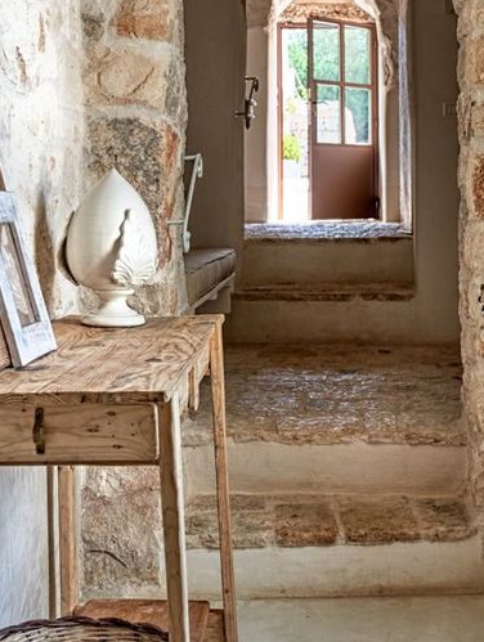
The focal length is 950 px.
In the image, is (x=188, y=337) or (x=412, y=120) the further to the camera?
(x=412, y=120)

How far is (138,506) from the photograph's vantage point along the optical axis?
102 inches

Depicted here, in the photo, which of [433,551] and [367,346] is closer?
[433,551]

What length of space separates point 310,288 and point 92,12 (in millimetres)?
2267

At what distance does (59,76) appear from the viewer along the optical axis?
2337 millimetres

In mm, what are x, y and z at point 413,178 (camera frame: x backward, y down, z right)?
(-4258, -649, 781)

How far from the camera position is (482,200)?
249cm

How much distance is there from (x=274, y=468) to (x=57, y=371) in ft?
4.58

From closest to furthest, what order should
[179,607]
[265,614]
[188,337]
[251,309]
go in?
[179,607]
[188,337]
[265,614]
[251,309]

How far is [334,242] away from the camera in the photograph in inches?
191

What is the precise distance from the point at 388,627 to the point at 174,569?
43.8 inches

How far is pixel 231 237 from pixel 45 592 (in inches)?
104

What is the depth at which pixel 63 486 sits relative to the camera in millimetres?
2265

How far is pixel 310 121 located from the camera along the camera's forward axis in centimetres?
687

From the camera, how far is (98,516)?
2603 millimetres

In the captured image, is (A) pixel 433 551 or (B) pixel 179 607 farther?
(A) pixel 433 551

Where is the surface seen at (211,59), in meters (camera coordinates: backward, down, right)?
(-4.46, -1.24, -0.15)

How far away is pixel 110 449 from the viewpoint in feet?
4.65

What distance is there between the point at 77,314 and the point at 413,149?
2.46 m

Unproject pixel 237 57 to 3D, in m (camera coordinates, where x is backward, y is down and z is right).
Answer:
(-4.65, -1.31, -0.02)

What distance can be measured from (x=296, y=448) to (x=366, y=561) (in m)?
0.39

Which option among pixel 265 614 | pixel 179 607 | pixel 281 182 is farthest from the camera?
pixel 281 182

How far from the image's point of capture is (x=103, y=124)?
2.54 meters
